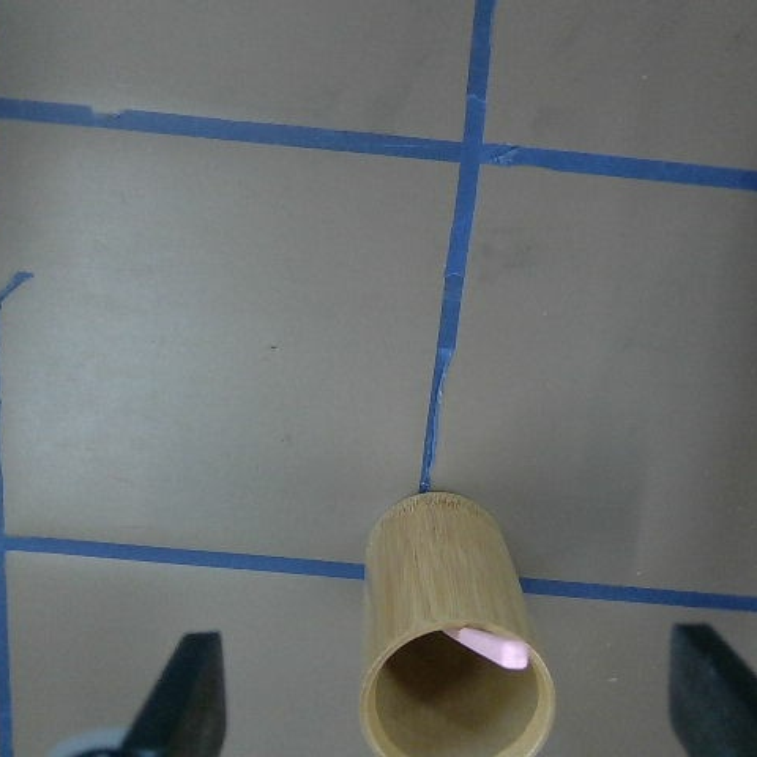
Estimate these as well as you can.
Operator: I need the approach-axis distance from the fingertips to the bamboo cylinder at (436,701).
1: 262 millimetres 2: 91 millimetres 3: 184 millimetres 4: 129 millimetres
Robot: 3
